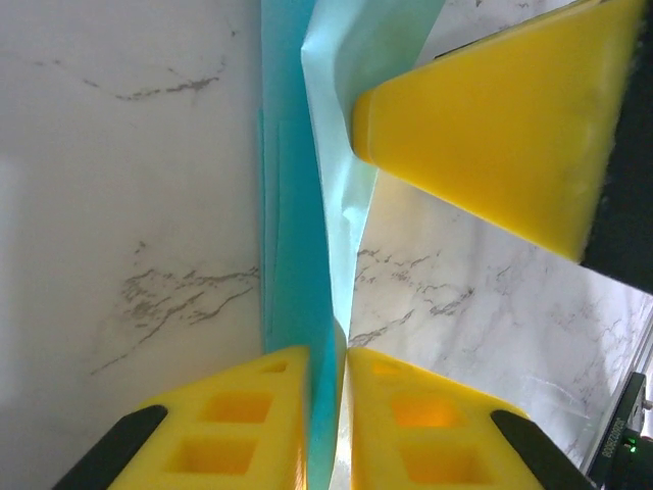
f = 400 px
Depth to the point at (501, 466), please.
~51 mm
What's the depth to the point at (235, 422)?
~72 mm
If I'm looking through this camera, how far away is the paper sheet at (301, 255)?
~92 mm
